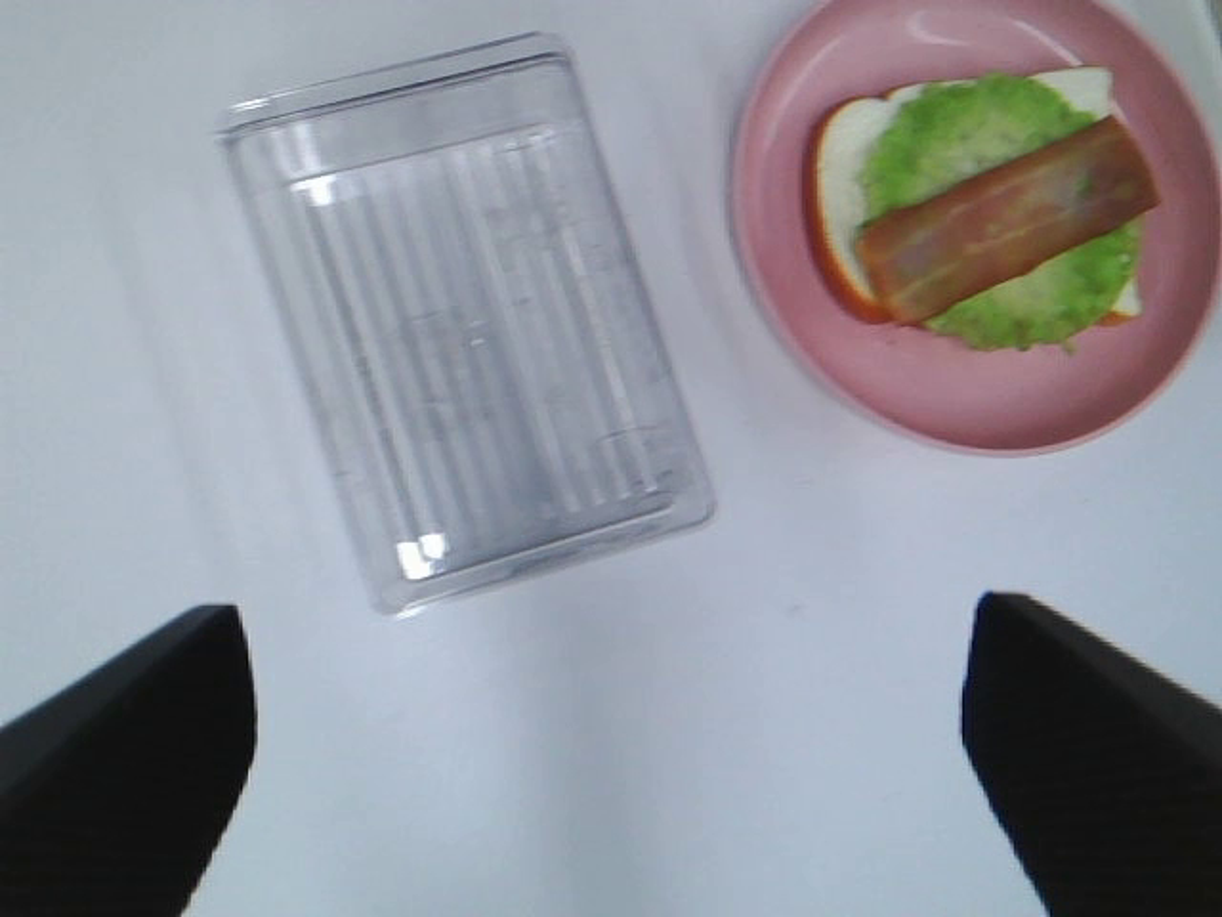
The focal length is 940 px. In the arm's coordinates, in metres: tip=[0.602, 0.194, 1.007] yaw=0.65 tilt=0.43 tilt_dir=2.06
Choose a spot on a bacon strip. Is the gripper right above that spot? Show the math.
Bacon strip: at (930, 253)
Where the gripper would land: (542, 531)
Offset right in the image ≈ 0.153 m
Offset up in the image ≈ 0.115 m
Image right, in the arm's axes = (cos(yaw), sin(yaw)) = (cos(0.65), sin(0.65)) = (0.796, 0.605)
Image up, in the arm's axes = (-sin(yaw), cos(yaw)) = (-0.605, 0.796)
Move = offset right × image right + offset up × image up = 0.153 × (0.796, 0.605) + 0.115 × (-0.605, 0.796) = (0.052, 0.184) m
Target = tip + move = (0.602, 0.194) + (0.052, 0.184) = (0.654, 0.378) m
Length of the move = √(0.052² + 0.184²) = 0.191 m
Lined up (within 0.02 m)? 0.191 ≥ 0.02, so no
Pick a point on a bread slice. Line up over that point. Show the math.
Bread slice: at (842, 142)
Where the gripper would land: (542, 531)
Offset right in the image ≈ 0.120 m
Offset up in the image ≈ 0.163 m
Image right, in the arm's axes = (cos(yaw), sin(yaw)) = (cos(0.65), sin(0.65)) = (0.796, 0.605)
Image up, in the arm's axes = (-sin(yaw), cos(yaw)) = (-0.605, 0.796)
Move = offset right × image right + offset up × image up = 0.120 × (0.796, 0.605) + 0.163 × (-0.605, 0.796) = (-0.003, 0.202) m
Target = tip + move = (0.602, 0.194) + (-0.003, 0.202) = (0.599, 0.396) m
Length of the move = √((-0.003)² + 0.202²) = 0.202 m
Lined up already (within 0.02 m)? 0.202 ≥ 0.02, so no
